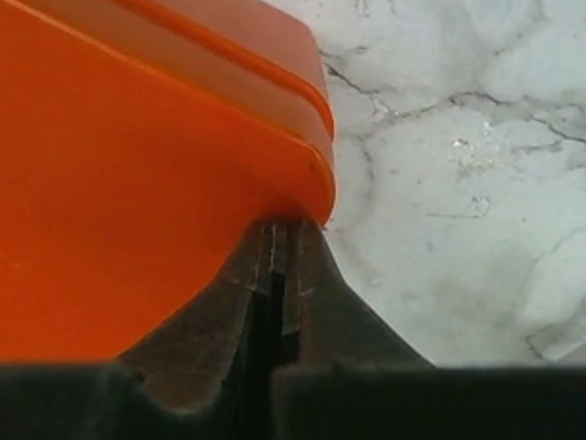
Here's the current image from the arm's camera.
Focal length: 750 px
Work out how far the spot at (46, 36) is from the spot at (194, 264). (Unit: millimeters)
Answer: 55
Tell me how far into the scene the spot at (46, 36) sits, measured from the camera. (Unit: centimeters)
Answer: 13.0
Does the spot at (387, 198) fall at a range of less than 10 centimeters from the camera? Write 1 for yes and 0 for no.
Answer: 0
